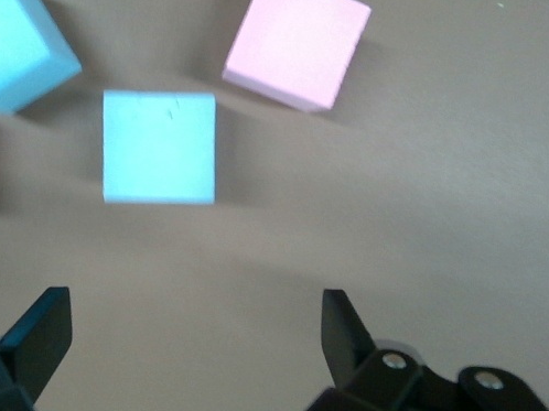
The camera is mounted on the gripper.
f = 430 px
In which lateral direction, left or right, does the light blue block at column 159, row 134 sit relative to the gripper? Left.
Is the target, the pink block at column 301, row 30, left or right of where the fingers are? Right.
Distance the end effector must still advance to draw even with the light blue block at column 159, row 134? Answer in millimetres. About 75 mm.
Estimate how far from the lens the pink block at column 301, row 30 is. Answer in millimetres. About 230 mm.
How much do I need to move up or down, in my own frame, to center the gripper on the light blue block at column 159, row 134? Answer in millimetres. Up by 65 mm.
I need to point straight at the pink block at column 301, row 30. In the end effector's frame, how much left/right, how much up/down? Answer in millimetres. Right by 53 mm / up by 121 mm.
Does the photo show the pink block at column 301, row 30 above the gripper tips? Yes.
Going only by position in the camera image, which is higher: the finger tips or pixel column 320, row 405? The finger tips.
